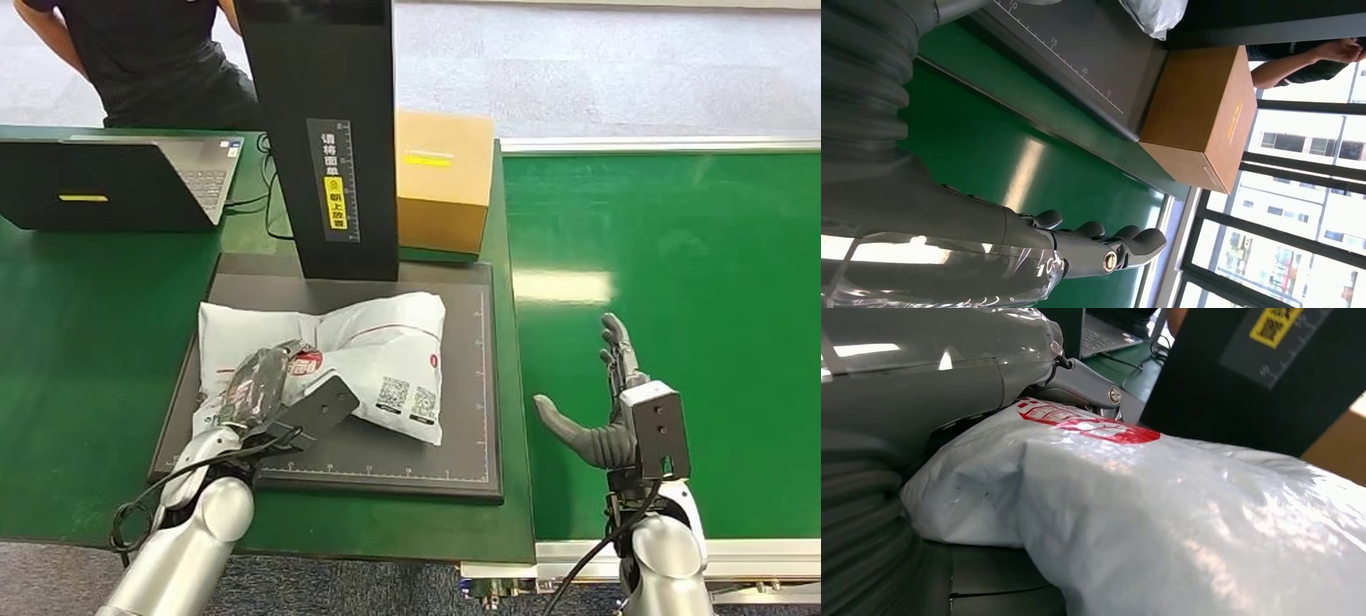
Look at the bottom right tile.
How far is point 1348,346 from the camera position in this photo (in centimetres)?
17.4

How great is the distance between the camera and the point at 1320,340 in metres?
0.180

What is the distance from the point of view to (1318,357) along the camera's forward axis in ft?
0.602

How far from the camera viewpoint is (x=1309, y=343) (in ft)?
0.601

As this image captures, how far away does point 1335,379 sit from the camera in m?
0.185
